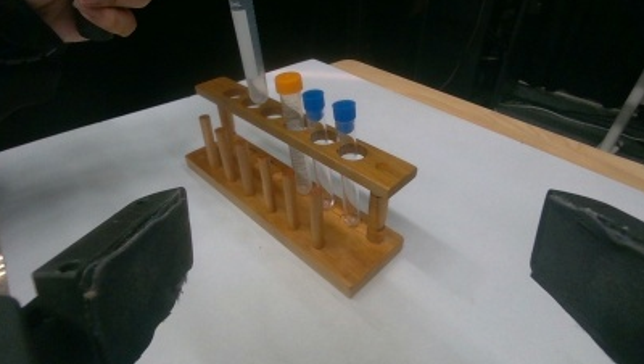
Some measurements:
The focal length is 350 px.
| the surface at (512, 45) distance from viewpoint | 56.9 inches |
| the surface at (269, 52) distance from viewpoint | 58.0 inches |
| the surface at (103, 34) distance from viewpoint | 10.8 inches |
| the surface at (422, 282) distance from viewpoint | 10.6 inches |
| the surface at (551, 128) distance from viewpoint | 65.6 inches |
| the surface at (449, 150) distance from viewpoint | 16.4 inches |
